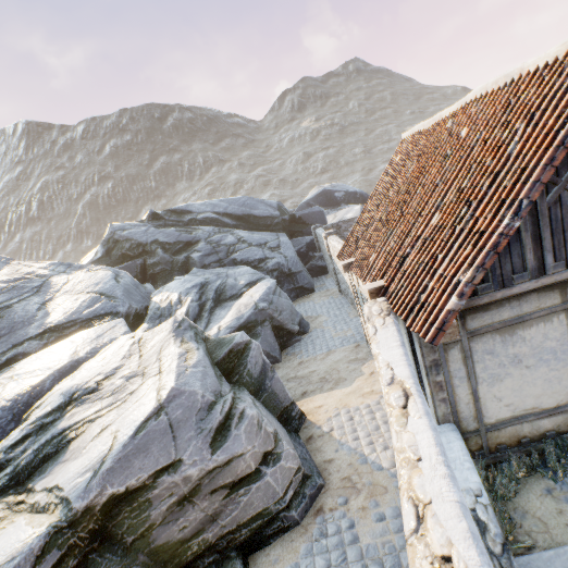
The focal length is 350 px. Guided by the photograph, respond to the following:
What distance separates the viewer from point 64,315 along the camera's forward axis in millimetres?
12269

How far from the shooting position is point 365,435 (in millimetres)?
7409

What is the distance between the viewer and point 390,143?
7458 cm

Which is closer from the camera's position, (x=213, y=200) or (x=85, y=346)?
(x=85, y=346)

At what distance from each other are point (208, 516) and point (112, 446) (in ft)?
5.85

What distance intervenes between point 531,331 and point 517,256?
1373 millimetres

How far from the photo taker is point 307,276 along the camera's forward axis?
20.4m

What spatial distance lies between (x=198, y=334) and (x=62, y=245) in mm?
82282

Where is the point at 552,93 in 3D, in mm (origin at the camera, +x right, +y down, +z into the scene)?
(3436, -2438, 4518)

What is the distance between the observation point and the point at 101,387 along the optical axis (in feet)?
21.8

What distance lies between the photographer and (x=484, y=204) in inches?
187

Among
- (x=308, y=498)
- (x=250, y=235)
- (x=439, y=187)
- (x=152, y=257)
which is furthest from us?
(x=250, y=235)

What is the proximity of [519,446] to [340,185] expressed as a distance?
30.5 meters

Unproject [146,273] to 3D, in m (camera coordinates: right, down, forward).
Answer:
(-8.28, -0.60, 21.14)

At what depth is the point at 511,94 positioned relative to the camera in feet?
18.5

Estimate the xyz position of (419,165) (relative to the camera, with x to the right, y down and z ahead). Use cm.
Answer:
(318, -275, 824)

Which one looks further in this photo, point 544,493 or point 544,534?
point 544,493

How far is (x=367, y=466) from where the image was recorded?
21.6 feet

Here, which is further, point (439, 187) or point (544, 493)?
point (439, 187)

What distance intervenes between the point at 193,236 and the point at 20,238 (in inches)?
3088

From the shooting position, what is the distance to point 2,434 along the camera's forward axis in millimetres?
7039

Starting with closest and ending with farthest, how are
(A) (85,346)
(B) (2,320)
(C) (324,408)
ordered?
(C) (324,408) → (A) (85,346) → (B) (2,320)

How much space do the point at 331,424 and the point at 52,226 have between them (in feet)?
296
